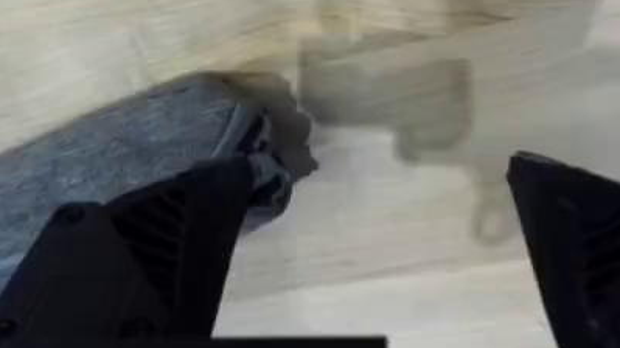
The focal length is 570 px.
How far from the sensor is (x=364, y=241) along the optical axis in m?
0.34

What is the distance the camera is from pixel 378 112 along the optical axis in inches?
12.24

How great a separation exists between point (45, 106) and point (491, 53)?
26.4cm

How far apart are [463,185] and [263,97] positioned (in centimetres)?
12.4

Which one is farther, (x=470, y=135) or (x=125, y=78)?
(x=125, y=78)

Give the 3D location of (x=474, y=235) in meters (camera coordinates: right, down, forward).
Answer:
(0.095, 0.036, 0.323)

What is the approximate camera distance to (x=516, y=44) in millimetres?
279

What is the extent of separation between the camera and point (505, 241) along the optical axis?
0.32 metres

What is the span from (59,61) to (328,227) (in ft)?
0.61

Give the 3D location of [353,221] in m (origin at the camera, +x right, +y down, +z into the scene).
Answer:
(0.026, 0.028, 0.339)

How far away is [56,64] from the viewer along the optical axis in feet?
1.14

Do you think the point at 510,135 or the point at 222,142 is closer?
the point at 222,142

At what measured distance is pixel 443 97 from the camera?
298mm

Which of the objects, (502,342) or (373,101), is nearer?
(373,101)

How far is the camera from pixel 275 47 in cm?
31.2

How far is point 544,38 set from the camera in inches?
10.80

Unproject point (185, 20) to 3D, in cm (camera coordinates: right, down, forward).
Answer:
(-6.8, -8.5, 31.9)

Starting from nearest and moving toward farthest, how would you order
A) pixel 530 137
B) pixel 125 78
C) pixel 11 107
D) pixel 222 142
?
pixel 222 142 → pixel 530 137 → pixel 125 78 → pixel 11 107

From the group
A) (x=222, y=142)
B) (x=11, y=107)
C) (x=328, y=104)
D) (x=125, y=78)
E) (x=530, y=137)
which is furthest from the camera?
(x=11, y=107)

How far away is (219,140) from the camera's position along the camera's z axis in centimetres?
27.6

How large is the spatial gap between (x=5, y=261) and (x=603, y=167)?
302mm

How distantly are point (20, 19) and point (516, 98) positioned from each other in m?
0.28

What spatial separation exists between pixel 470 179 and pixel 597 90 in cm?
8.2
